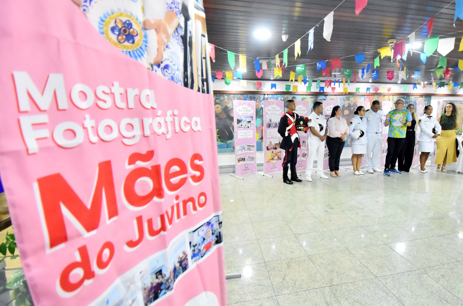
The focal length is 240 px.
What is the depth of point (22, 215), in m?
1.29
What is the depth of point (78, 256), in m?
1.37
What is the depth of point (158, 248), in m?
1.57
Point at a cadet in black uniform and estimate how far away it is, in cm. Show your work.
Position in the image: (290, 140)
Edge pixels: (289, 184), (291, 99)
Span in pixels = sqrt((291 - 289)^2 + (184 - 99)^2) = 85 px
True span ≈ 173.0 cm
Distance = focal length * true span / span in pixels = 240 * 173.0 / 85 = 488.5 cm
